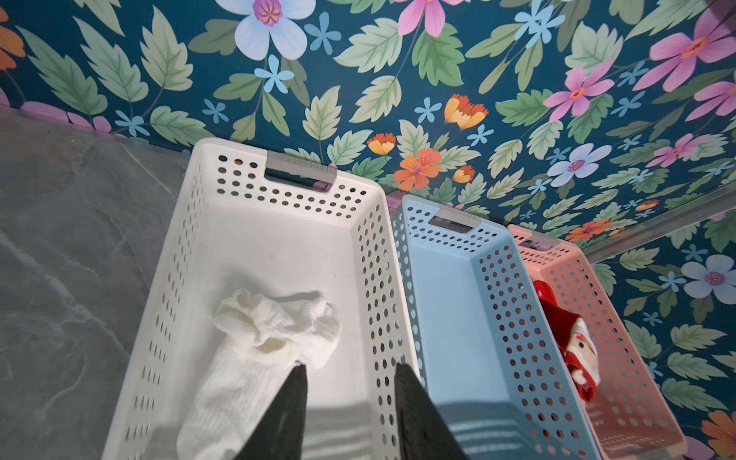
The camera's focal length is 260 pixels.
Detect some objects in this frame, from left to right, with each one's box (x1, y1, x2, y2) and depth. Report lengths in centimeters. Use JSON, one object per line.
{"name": "white plastic basket", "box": [103, 139, 418, 460], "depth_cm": 32.2}
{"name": "white sock", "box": [177, 289, 340, 460], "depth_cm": 22.3}
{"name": "blue plastic basket", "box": [392, 195, 600, 460], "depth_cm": 37.0}
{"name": "pink plastic basket", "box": [508, 225, 687, 460], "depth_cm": 39.4}
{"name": "red Christmas sock", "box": [534, 281, 600, 401], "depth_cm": 33.1}

